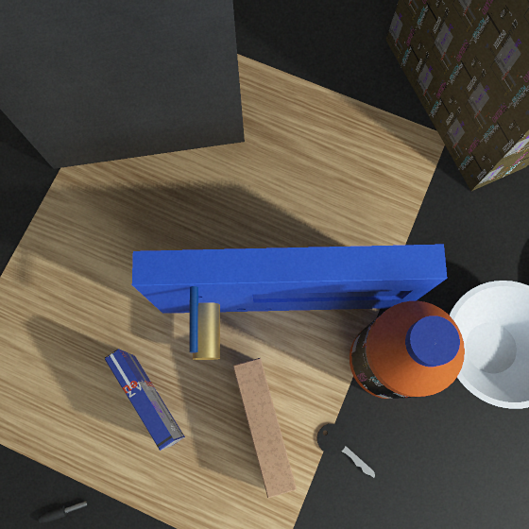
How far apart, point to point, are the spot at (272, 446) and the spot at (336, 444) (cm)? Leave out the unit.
6.7
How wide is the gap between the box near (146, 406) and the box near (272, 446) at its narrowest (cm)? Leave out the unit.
5.4
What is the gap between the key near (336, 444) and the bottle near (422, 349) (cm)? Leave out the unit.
3.6
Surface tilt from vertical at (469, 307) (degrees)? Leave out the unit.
32
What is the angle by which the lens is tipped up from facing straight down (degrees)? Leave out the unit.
14
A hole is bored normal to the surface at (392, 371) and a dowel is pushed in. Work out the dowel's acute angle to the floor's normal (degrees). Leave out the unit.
57
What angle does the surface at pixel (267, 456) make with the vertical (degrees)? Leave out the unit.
90
